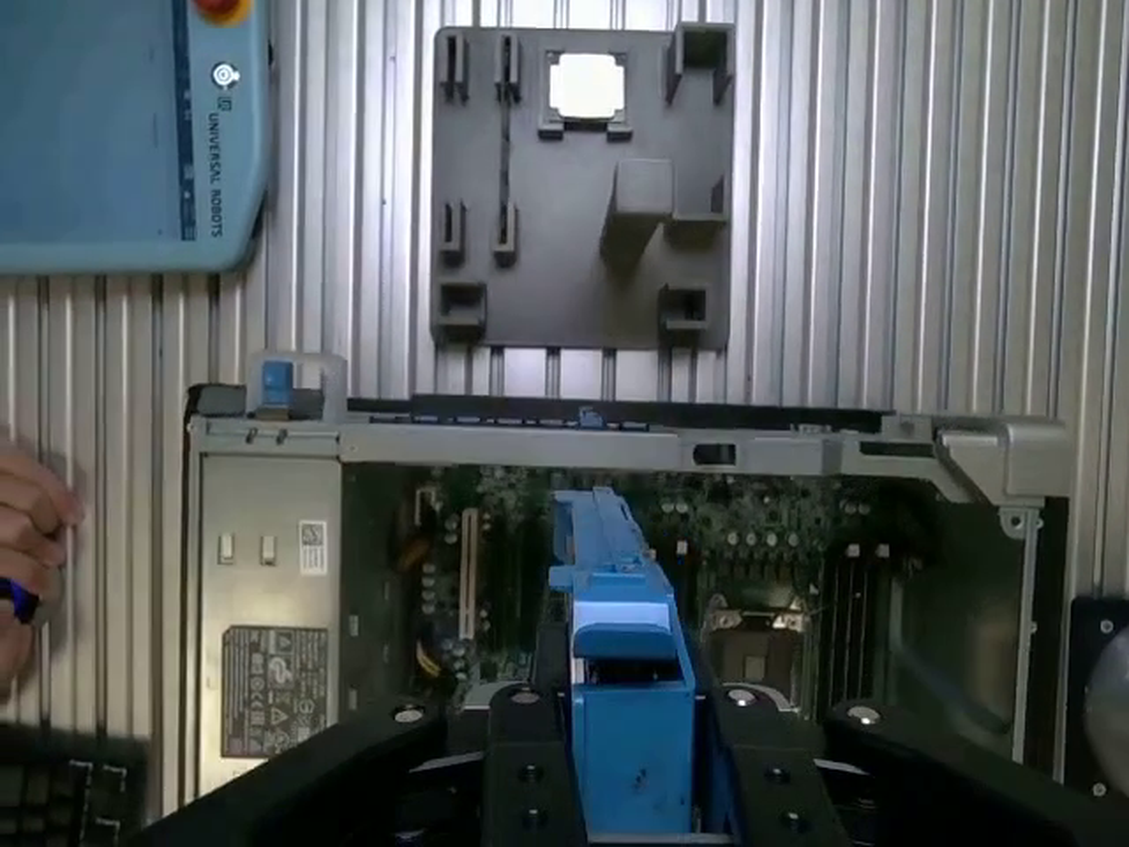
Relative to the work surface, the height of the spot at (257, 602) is 0.17 m.
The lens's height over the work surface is 0.49 m.
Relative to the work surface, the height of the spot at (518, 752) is 0.40 m.
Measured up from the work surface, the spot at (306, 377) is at 0.14 m.
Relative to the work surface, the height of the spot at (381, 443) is 0.17 m.
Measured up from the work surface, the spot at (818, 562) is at 0.02 m.
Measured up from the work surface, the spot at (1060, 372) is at 0.00 m.
